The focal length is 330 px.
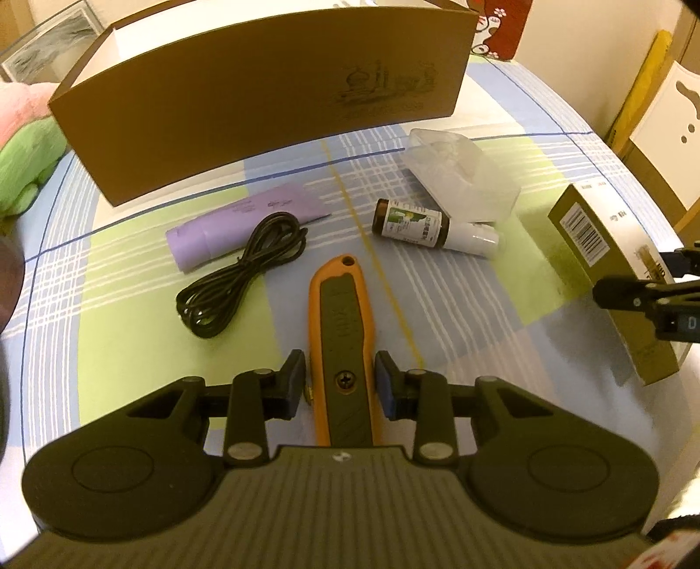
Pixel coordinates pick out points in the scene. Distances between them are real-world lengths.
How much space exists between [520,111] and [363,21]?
0.240 meters

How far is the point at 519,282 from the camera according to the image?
19.8cm

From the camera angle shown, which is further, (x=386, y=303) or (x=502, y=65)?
(x=502, y=65)

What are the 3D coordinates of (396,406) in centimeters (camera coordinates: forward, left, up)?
(9.9, -1.8, -4.2)

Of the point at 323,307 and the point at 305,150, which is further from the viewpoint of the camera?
the point at 305,150

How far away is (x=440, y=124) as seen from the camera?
280mm

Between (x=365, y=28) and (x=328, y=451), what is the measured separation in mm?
243

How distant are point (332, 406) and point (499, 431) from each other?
0.260 ft

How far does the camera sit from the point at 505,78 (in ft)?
1.154

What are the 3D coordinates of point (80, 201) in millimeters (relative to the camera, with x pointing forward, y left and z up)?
(233, 252, 74)

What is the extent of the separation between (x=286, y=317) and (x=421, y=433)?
130 mm

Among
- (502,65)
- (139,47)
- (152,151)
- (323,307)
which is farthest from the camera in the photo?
(502,65)

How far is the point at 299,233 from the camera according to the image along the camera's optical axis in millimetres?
202

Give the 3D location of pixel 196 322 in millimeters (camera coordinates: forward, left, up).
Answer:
(167, 80, -25)

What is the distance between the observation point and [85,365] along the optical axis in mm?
164

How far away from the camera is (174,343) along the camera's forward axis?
6.92 inches

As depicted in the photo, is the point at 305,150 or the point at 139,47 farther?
the point at 139,47

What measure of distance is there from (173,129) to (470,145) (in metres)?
0.227

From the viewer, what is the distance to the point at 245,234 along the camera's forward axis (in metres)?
0.197

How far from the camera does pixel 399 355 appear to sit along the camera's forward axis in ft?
0.575

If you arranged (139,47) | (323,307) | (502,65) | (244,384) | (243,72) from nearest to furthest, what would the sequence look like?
(244,384) < (323,307) < (243,72) < (139,47) < (502,65)

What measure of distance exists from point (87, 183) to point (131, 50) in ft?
0.652

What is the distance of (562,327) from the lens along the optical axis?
18.1cm
